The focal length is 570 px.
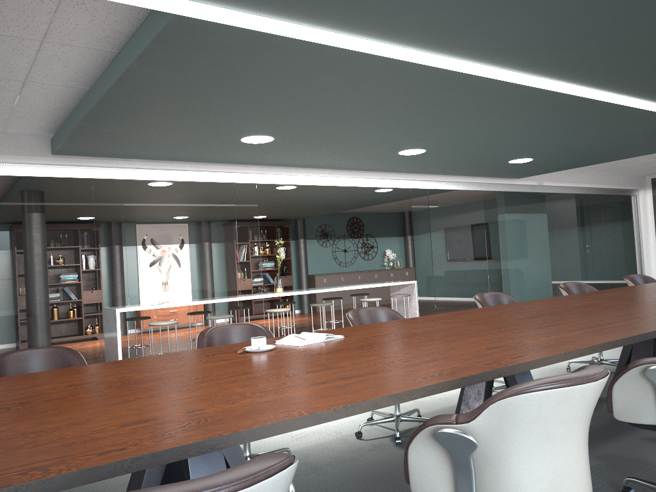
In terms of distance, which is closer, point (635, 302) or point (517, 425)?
point (517, 425)

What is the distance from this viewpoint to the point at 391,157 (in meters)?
5.41

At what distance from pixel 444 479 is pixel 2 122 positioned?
3865 millimetres

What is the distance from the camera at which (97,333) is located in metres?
4.61

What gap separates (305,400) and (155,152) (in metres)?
3.50

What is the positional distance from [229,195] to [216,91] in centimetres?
231

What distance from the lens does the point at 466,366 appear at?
1.84 meters

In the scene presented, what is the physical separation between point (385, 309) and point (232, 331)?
1084 mm

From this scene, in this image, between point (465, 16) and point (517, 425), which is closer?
point (517, 425)

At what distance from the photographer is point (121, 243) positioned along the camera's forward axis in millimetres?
4754

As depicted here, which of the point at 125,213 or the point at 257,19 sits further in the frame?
the point at 125,213

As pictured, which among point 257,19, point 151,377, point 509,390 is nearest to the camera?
point 509,390

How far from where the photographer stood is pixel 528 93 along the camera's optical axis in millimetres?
3508

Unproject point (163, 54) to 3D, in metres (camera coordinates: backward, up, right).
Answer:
(-2.50, 0.85, -0.73)

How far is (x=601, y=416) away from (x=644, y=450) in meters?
0.65

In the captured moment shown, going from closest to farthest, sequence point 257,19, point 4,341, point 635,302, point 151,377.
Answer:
point 151,377 → point 257,19 → point 635,302 → point 4,341

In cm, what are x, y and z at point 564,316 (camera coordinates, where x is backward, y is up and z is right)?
(-303, -37, 126)

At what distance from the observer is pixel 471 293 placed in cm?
716

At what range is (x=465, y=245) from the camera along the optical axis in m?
7.15

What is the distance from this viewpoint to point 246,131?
4027 mm

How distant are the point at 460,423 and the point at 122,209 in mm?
3995

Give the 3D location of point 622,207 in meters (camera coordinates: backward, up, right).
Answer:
(-9.34, 0.63, 4.84)

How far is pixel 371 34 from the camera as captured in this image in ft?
7.97
